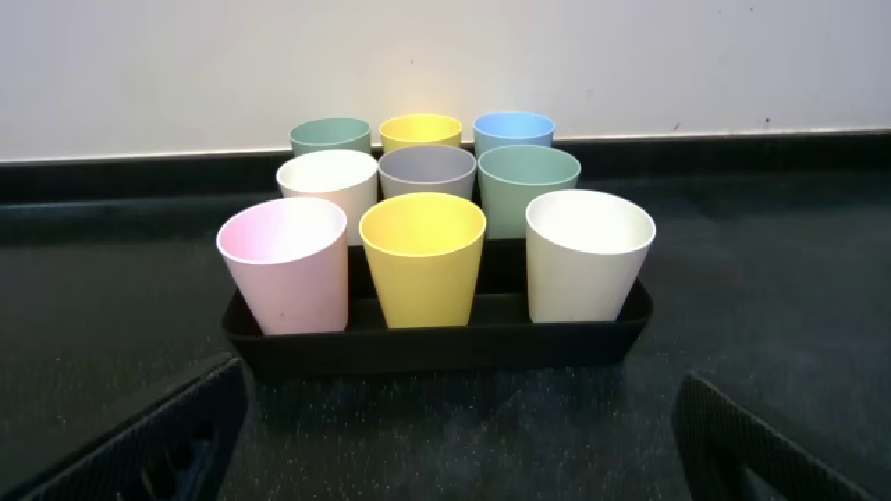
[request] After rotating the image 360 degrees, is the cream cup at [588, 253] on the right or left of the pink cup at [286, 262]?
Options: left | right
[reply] right
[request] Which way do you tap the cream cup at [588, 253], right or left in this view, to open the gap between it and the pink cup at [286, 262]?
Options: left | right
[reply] right
